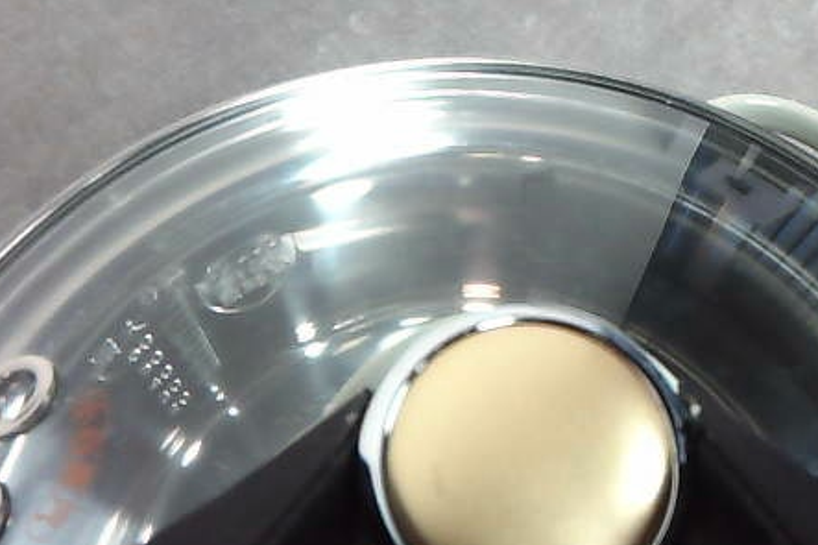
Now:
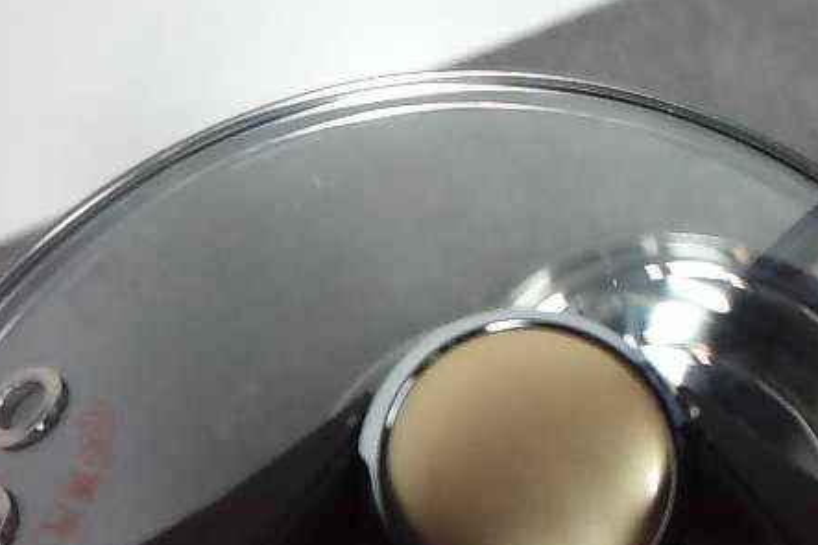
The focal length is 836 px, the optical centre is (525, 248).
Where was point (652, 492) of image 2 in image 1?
moved
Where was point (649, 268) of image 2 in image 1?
out of view
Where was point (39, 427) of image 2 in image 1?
moved
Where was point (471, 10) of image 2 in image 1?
out of view
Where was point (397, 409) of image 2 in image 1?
moved
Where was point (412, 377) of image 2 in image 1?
moved
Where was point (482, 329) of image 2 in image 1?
moved
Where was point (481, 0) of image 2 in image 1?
out of view
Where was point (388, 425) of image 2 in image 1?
moved
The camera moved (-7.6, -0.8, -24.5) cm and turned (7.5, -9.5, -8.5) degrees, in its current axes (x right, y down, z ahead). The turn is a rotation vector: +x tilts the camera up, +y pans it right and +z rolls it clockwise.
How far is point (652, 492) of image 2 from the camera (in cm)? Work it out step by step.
Match in image 1: it moved, so can't triangulate
Estimated depth ≈ 10.2 cm
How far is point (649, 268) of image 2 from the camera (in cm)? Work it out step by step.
Match in image 1: out of view, so can't triangulate
Estimated depth ≈ 19.3 cm
